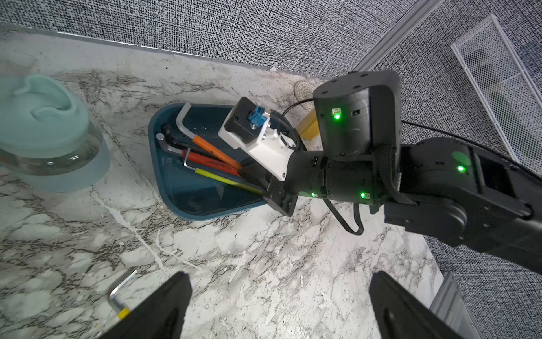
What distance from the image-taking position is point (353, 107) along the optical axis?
0.146 meters

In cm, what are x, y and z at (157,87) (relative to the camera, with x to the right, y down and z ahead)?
(-20.7, -13.8, 32.9)

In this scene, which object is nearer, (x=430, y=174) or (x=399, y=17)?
(x=430, y=174)

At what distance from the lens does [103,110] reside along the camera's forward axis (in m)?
0.274

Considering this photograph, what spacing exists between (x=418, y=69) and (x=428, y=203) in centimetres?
64.4

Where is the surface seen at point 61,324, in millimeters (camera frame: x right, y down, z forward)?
(-217, 142, 190)

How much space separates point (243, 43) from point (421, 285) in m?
0.747

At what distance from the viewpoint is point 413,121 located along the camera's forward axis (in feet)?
2.050

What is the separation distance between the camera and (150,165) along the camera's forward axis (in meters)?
0.279

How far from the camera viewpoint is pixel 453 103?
21.51 inches

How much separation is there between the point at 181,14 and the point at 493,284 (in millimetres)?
994

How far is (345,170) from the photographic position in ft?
0.618

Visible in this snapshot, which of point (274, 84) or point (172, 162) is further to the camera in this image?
point (274, 84)

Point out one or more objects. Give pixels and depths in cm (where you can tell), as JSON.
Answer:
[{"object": "yellow-sleeved hex key", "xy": [115, 302], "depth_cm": 21.4}, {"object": "teal storage box", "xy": [187, 206]}, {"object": "mint-green domed container", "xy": [43, 132]}, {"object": "orange-sleeved hex key", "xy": [214, 151], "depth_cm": 26.0}]

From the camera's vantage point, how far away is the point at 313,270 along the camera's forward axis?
362 millimetres

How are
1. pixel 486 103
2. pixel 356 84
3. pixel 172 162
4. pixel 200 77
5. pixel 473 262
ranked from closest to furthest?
pixel 356 84 < pixel 172 162 < pixel 200 77 < pixel 486 103 < pixel 473 262

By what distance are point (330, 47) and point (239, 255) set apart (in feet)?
1.954

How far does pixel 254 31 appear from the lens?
43.5cm
